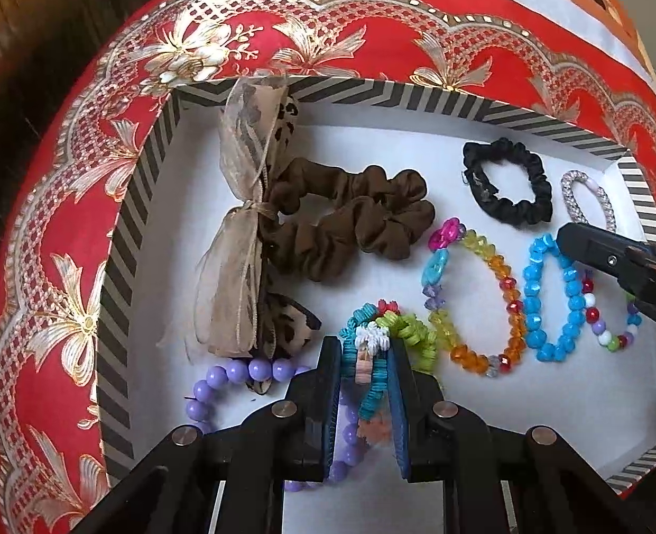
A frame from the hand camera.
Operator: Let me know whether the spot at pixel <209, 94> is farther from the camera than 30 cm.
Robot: nope
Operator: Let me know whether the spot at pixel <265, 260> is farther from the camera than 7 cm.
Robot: yep
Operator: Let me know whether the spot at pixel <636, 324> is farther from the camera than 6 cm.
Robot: yep
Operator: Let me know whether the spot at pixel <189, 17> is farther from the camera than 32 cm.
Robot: nope
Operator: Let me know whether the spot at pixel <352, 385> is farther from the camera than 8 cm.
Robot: yep
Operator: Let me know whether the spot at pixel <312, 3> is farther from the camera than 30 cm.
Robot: nope
